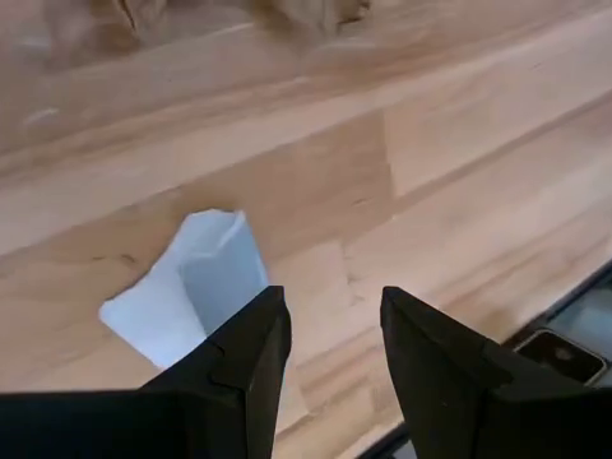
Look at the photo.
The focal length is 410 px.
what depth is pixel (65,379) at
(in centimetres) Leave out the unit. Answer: 14.1
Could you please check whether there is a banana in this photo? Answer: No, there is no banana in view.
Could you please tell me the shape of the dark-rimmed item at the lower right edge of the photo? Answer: A rounded rectangle, partly visible
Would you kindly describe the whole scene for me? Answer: A pale, folded, sheet-like piece lies on a light wooden surface, with the black fingers of a gripper reaching in from the bottom. Something clear and crinkled, like plastic, runs along the top. A dark edge and a dark-rimmed item are partly visible at the lower right.
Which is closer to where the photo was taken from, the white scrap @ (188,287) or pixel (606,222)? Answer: white scrap @ (188,287)
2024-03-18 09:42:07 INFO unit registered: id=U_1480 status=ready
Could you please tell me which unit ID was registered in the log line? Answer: The registered unit ID is U_1480.
